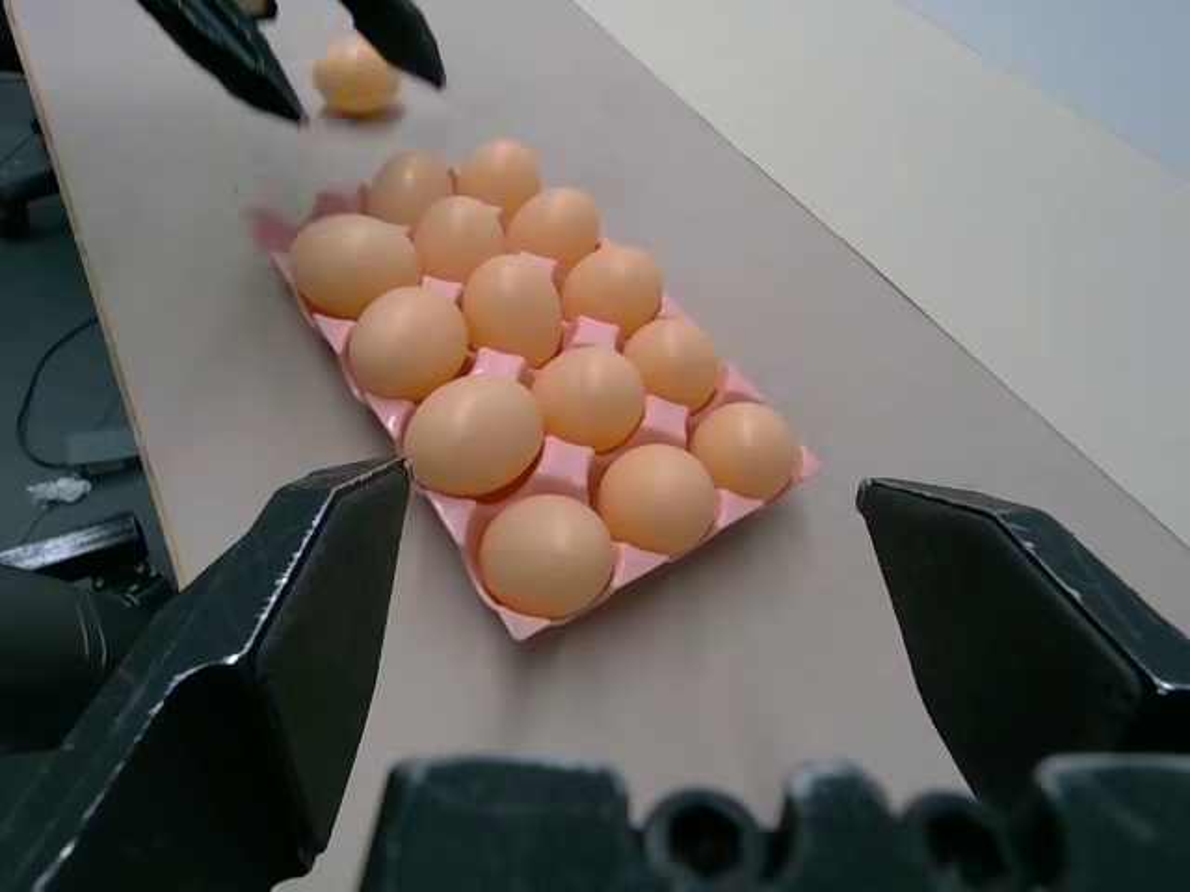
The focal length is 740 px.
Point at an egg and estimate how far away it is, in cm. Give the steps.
Position in the image: (547, 552)
Edge pixels: (489, 528), (605, 586)
Size in pixels = √((605 - 489)² + (586 - 528)²) = 130 px
Real size ≈ 4.1 cm
Distance = focal length · real size / size in pixels = 740 · 4.1 / 130 = 23.3 cm
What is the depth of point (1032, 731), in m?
0.068
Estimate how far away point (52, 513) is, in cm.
104.5
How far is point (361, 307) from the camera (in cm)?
28.2
